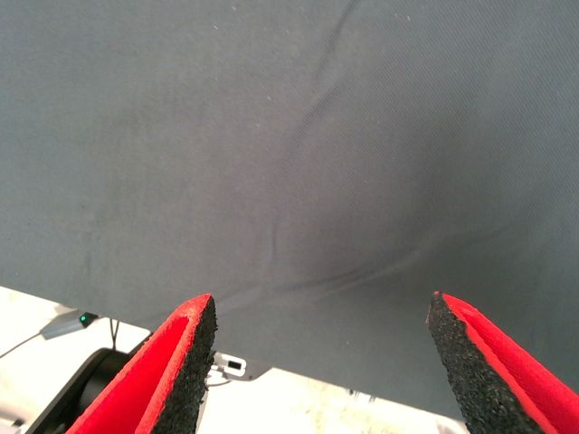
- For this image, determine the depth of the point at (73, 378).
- 0.459 m.
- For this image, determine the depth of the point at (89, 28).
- 0.170 m.
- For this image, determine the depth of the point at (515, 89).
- 0.157 m.
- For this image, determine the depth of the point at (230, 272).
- 0.210 m.
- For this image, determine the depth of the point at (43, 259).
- 0.225 m.
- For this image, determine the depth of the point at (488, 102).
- 0.160 m.
